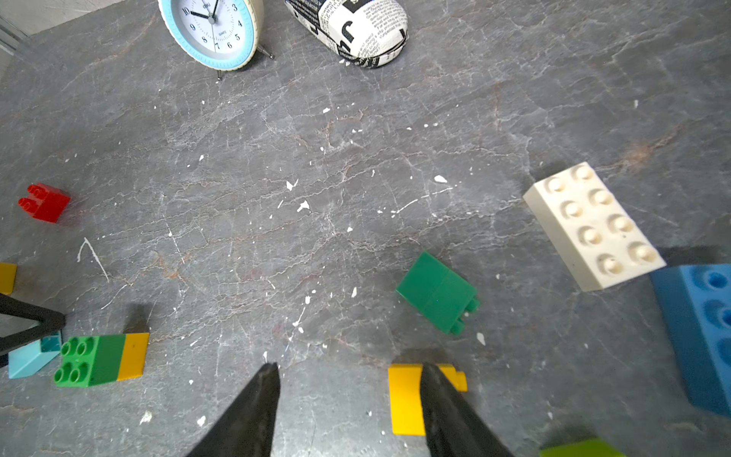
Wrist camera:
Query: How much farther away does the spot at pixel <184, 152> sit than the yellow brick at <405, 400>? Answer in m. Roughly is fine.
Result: 0.12m
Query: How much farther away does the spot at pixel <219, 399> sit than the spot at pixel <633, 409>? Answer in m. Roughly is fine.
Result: 0.06m
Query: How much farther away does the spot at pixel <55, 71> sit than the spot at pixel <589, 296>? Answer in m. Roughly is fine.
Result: 0.24m
